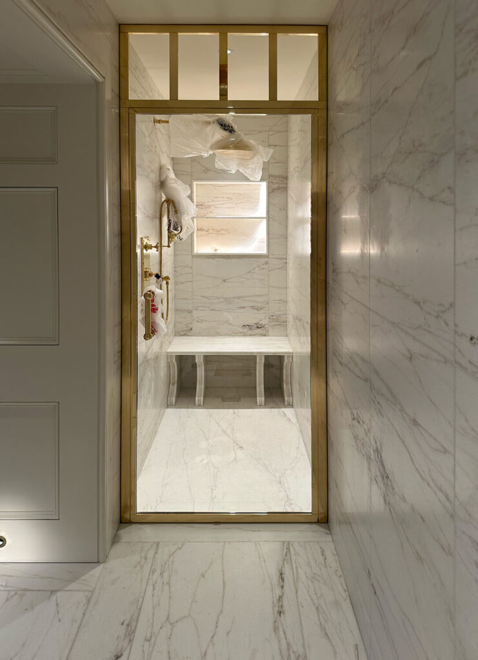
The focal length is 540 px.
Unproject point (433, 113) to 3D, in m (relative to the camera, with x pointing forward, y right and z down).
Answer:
(1.16, 0.42, -0.47)

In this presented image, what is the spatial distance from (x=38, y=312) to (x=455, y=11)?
1.89 m

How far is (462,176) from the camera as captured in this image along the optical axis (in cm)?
102

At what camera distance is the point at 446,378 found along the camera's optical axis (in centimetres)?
110

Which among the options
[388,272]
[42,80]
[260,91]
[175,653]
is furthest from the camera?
[260,91]

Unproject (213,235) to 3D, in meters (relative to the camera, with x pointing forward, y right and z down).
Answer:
(2.62, -0.12, -0.46)

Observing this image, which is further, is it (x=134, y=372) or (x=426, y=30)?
(x=134, y=372)

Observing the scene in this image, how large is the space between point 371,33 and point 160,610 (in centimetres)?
217

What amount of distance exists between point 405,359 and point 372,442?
0.47 meters

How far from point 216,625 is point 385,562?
75 cm

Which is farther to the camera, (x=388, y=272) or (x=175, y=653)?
(x=175, y=653)

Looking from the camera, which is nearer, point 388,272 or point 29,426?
point 388,272

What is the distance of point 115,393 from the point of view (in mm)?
2557

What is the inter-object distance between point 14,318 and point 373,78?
1693 mm

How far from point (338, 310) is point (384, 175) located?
0.86m

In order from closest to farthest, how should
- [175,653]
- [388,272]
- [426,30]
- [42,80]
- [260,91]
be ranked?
1. [426,30]
2. [388,272]
3. [175,653]
4. [42,80]
5. [260,91]

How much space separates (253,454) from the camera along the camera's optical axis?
277 cm

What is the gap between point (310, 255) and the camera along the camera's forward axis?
2.64 meters

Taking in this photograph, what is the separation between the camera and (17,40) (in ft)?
5.89

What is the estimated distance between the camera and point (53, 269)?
2.31m

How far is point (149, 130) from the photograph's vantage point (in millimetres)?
2607

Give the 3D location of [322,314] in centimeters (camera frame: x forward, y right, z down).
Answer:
(266, 41, -8)

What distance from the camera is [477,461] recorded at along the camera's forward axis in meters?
0.96
